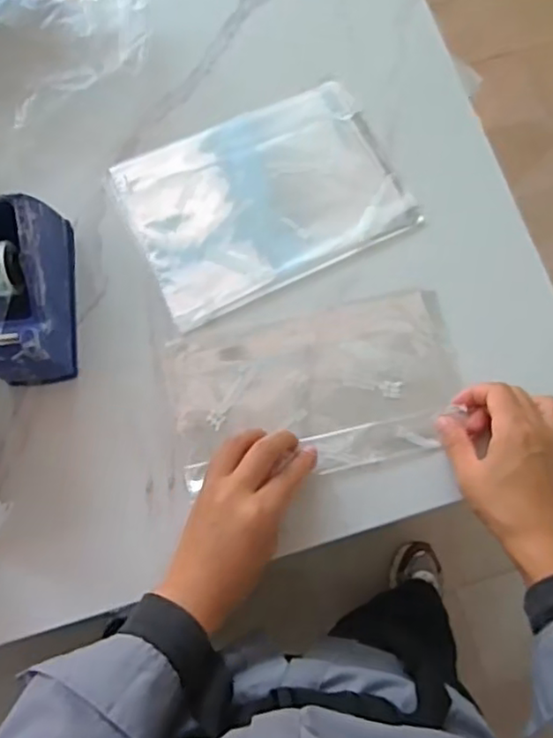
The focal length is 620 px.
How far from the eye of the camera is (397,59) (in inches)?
22.85

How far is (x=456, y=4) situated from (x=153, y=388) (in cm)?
176.1

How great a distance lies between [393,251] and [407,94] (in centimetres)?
15.9

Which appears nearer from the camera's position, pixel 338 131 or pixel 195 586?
pixel 195 586

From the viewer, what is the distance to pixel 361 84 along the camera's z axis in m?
0.577

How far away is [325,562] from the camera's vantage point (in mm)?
1243

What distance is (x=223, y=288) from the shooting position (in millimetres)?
517

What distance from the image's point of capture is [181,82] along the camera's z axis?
0.573 m

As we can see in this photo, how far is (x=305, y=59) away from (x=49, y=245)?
0.304 metres

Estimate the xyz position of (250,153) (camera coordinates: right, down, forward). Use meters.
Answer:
(-0.024, -0.192, 0.553)

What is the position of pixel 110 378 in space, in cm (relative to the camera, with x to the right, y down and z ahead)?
(-13.5, 0.7, 50.3)

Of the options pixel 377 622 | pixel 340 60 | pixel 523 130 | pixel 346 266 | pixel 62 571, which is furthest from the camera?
pixel 523 130

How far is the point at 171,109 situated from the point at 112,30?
79mm

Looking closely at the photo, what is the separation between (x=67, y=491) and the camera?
0.479 metres

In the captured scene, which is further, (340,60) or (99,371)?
(340,60)

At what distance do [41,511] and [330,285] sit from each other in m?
0.292

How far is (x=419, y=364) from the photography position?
0.509 metres

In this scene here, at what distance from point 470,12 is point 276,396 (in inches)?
67.88

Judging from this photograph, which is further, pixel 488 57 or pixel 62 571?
pixel 488 57

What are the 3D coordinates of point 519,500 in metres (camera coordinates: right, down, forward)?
(0.163, 0.088, 0.418)

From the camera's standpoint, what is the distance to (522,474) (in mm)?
422

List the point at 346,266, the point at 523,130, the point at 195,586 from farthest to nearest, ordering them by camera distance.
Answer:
the point at 523,130 → the point at 346,266 → the point at 195,586

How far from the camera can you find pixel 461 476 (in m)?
0.457
